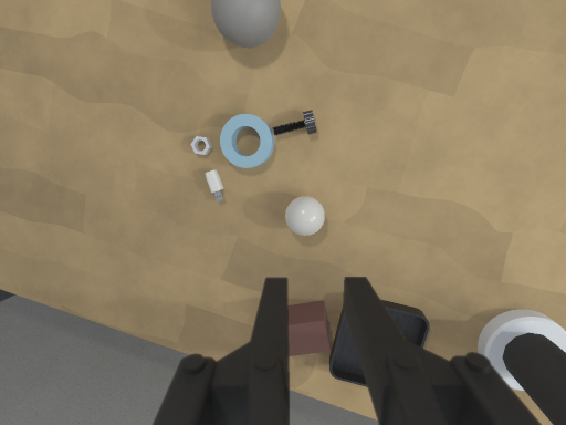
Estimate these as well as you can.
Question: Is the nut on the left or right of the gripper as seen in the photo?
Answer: Left, judging by the image.

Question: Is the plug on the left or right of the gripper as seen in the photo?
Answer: Left, judging by the image.

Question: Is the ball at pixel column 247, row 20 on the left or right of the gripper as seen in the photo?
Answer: Left, judging by the image.

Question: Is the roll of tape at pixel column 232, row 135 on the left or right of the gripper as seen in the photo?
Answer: Left, judging by the image.

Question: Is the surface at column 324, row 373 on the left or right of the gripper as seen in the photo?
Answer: Right, judging by the image.

